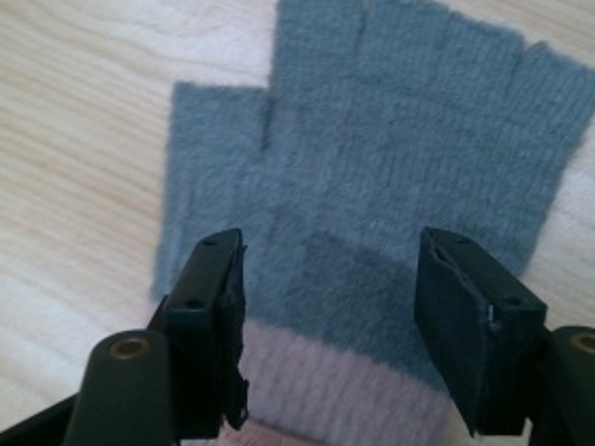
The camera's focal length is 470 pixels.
Between pixel (423, 190) and pixel (440, 244), the one that comes first in depth is pixel (440, 244).
Between pixel (224, 340) and pixel (201, 65), the one that comes first in depth is pixel (224, 340).
Between pixel (491, 444) and pixel (62, 156), the one that comes first in depth is pixel (491, 444).
The distance between the camera and pixel (487, 173) comes out to 129 mm.
A string stretched from pixel (224, 340) to pixel (487, 173) would measure 91 mm.
